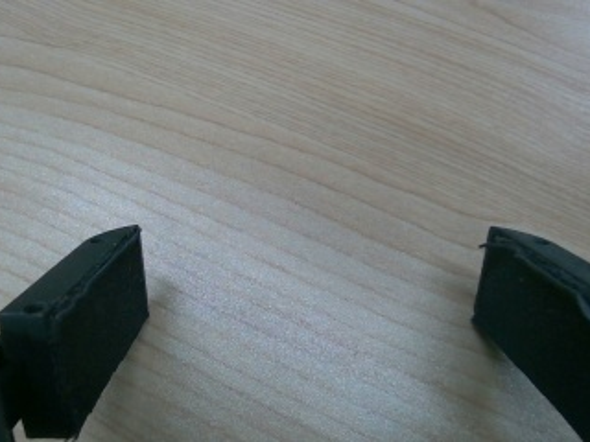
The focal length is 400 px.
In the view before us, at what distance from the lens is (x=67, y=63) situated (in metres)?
0.14

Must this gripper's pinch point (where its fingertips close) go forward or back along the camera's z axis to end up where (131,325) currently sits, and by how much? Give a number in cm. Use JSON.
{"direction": "back", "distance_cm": 2.8}

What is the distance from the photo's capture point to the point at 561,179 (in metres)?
0.12

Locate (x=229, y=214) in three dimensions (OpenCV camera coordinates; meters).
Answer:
(-0.019, -0.002, 0.114)

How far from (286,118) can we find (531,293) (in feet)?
0.28

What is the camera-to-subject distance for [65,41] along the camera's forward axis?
0.475ft

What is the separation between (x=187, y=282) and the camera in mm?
104

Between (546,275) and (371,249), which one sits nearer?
(546,275)

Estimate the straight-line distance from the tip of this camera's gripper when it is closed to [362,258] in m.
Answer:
0.01

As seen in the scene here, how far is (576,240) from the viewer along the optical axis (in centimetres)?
11.4

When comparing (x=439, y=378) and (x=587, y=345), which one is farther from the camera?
(x=439, y=378)

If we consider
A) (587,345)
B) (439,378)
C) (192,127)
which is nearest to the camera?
(587,345)

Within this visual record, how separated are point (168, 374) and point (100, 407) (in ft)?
0.06

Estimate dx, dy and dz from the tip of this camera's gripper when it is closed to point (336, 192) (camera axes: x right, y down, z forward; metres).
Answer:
(0.009, -0.017, 0.006)

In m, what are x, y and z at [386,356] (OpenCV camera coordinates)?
(0.022, 0.033, 0.097)

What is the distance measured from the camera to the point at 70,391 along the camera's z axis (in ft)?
0.20

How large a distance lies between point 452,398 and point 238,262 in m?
0.06

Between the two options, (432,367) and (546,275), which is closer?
(546,275)

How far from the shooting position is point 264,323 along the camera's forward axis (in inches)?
3.93

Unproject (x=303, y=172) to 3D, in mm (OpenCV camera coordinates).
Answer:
(2, -15, 121)

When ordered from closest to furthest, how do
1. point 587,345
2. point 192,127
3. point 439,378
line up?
point 587,345, point 439,378, point 192,127

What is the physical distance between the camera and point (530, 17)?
15.9 cm

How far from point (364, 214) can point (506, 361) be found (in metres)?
0.05

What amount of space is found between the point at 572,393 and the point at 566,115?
0.10 m

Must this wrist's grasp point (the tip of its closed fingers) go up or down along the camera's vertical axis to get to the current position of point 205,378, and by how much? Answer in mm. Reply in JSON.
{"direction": "down", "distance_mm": 29}

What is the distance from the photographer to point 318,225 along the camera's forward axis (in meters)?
0.11

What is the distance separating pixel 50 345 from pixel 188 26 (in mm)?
132
